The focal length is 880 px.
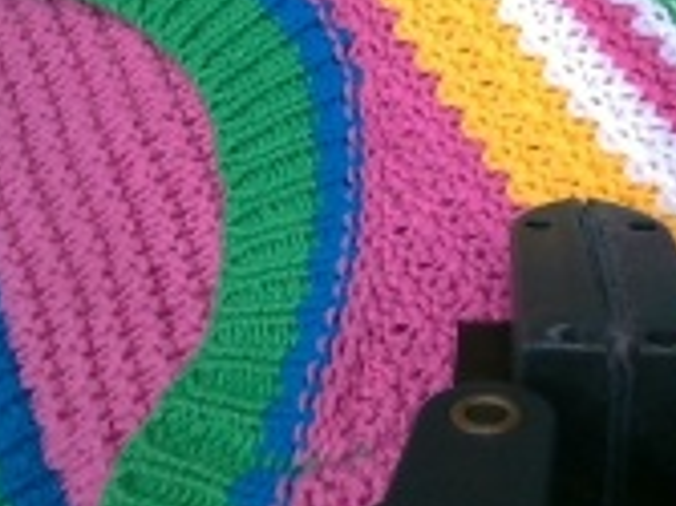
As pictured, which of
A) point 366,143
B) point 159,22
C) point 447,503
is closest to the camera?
point 447,503

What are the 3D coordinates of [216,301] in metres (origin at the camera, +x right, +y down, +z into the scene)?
(-0.014, 0.006, 0.108)

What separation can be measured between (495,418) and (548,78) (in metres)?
0.050

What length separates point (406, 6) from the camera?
0.394 feet

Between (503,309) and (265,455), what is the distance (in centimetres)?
3.0

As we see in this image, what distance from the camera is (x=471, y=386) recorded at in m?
0.069

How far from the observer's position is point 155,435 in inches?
4.12

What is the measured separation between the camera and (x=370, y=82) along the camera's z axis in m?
0.111

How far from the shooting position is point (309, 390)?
9.8cm

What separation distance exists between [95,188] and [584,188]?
0.222 ft

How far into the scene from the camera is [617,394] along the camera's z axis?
6.9 cm

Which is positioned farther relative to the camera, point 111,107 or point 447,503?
point 111,107

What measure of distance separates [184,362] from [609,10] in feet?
0.218

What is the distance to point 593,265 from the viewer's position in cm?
8.0

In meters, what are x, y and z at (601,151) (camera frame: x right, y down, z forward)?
(0.030, -0.011, 0.096)

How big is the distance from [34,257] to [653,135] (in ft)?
0.274

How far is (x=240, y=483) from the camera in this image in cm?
9.7

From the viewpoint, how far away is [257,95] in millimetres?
118

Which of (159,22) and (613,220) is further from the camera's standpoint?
(159,22)

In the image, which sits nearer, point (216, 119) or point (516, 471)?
point (516, 471)

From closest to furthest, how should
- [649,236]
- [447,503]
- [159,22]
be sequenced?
[447,503] → [649,236] → [159,22]

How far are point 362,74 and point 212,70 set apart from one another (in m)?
0.024

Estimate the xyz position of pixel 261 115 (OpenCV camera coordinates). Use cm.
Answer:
(-0.9, -1.8, 11.7)
